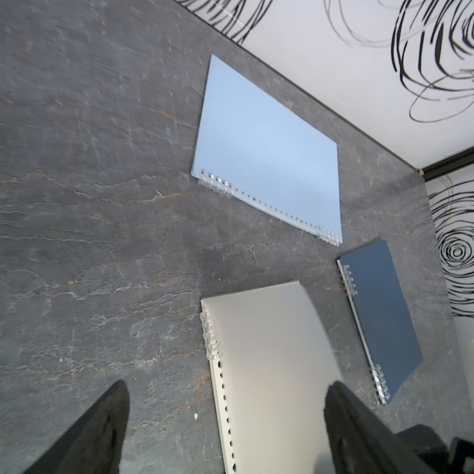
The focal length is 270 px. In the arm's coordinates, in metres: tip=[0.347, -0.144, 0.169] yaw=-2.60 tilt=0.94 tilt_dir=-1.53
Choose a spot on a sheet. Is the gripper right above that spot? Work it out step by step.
Sheet: at (262, 361)
Spot straight below the gripper: (124, 357)
Error right in the image ≈ 0.148 m
Error up in the image ≈ -0.010 m
Image right, in the arm's axes = (cos(yaw), sin(yaw)) = (cos(-2.60), sin(-2.60)) = (-0.857, -0.516)
Image up, in the arm's axes = (-sin(yaw), cos(yaw)) = (0.516, -0.857)
Move = error right × image right + error up × image up = 0.148 × (-0.857, -0.516) + (-0.010) × (0.516, -0.857) = (-0.132, -0.068) m
Target = tip + move = (0.347, -0.144) + (-0.132, -0.068) = (0.215, -0.212) m
Length of the move = √((-0.132)² + (-0.068)²) = 0.148 m
Lined up (within 0.02 m)? 0.148 ≥ 0.02, so no
